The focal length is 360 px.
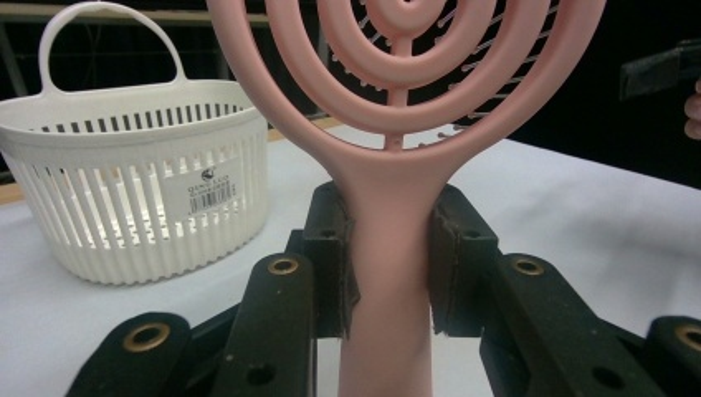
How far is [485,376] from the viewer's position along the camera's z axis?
0.593ft

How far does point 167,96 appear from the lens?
0.282m

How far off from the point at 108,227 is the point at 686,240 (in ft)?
1.464

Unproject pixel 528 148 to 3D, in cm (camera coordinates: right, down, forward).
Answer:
(25.7, -7.1, 51.1)

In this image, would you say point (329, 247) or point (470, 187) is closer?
point (329, 247)

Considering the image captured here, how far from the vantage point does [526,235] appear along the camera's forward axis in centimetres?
30.2

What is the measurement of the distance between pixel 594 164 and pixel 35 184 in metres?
0.567

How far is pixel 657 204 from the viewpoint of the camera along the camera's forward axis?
14.69 inches

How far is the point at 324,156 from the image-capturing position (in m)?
0.083

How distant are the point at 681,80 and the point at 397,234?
282 mm

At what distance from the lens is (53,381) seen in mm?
165

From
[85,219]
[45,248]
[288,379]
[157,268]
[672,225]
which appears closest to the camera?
[288,379]

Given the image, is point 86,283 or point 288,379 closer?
point 288,379

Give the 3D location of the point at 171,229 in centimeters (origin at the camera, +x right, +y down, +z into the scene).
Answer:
(-10.5, 1.8, 21.1)

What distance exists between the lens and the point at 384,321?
0.092m

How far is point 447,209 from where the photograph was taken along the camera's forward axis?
8.7 cm

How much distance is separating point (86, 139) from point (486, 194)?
334 mm
